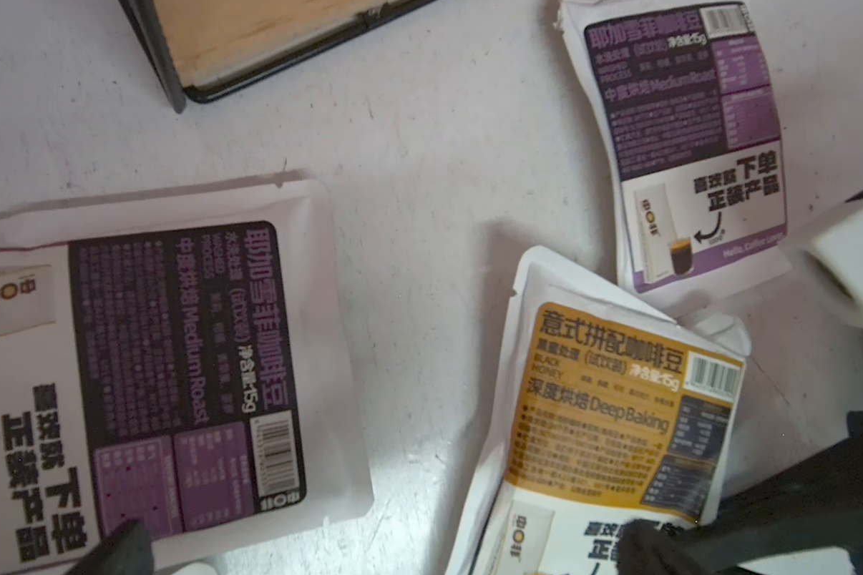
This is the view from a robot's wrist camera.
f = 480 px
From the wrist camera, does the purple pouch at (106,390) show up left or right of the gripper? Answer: Left for the purple pouch at (106,390).
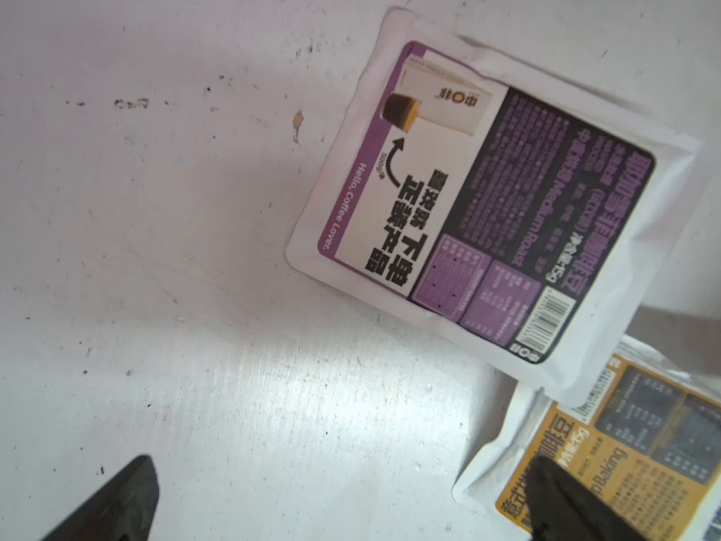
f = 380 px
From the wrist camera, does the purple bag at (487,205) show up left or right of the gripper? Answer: Right for the purple bag.
